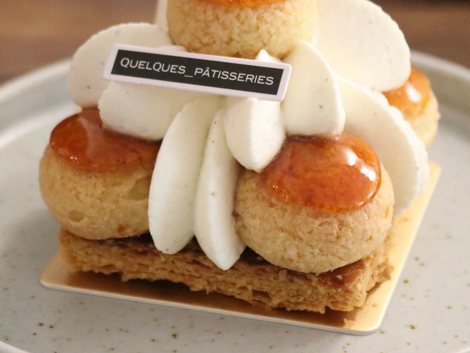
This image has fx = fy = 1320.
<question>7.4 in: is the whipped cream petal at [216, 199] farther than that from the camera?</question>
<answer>Yep.</answer>
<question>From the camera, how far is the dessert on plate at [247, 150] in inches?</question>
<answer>11 in.</answer>
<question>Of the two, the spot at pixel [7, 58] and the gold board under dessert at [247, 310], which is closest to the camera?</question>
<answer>The gold board under dessert at [247, 310].</answer>
